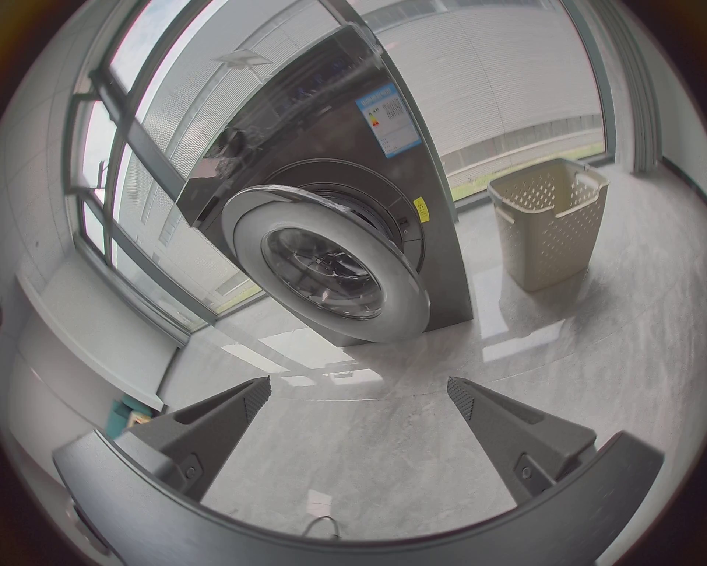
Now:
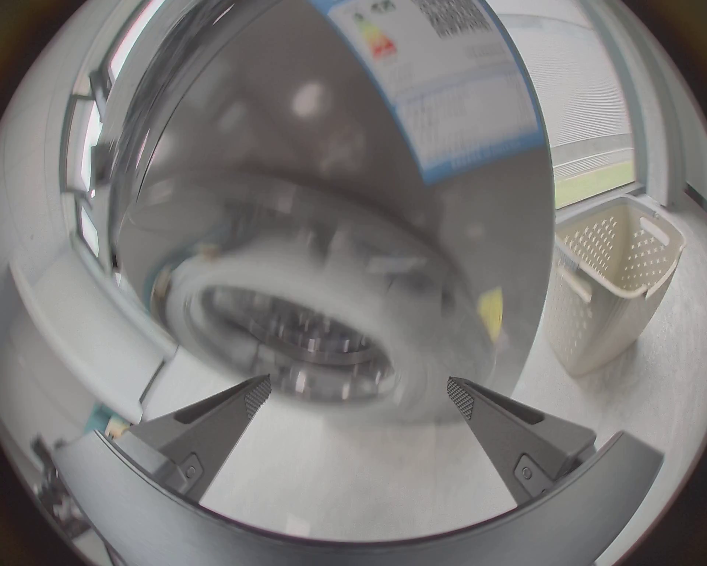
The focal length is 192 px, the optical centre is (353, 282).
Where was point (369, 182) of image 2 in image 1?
[368, 163]
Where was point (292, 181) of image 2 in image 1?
[344, 164]
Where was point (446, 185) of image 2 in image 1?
[390, 163]
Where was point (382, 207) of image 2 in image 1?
[372, 171]
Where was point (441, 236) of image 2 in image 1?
[392, 178]
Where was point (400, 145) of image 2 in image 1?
[376, 153]
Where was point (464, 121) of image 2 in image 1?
[393, 144]
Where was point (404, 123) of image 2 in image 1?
[377, 147]
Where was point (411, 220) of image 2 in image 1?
[381, 174]
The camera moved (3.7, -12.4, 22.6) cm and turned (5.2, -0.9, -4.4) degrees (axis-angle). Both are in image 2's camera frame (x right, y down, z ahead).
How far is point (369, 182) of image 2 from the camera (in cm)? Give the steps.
Match in image 1: (368, 163)
Lens distortion: too large to triangulate
Depth by eye ≈ 8.9 cm
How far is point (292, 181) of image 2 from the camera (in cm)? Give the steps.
Match in image 1: (344, 164)
Lens distortion: too large to triangulate
Depth by eye ≈ 9.5 cm
